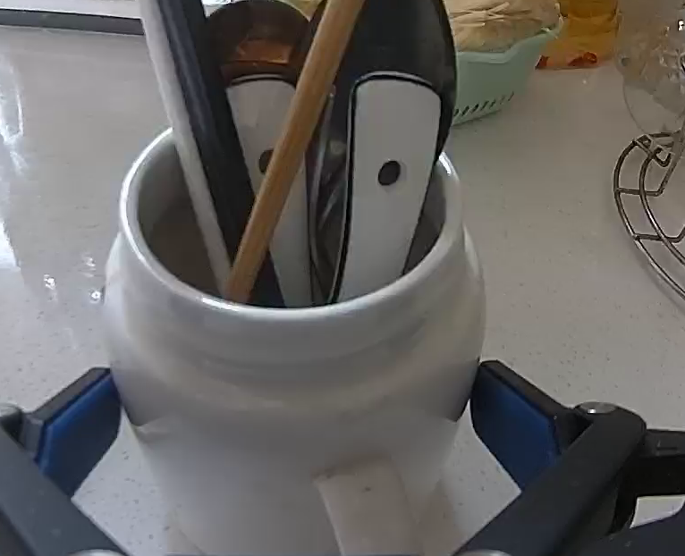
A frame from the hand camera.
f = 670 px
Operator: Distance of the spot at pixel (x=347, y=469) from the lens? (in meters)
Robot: 0.107 meters.
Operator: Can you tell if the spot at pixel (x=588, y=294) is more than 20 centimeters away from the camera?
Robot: Yes.
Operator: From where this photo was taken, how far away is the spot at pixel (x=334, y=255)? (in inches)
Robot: 4.3 inches.
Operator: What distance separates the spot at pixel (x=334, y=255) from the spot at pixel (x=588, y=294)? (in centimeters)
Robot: 20.1 centimeters.
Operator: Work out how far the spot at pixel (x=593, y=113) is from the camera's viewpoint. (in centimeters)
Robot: 37.7 centimeters.
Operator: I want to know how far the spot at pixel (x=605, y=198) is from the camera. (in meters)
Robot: 0.322 meters.
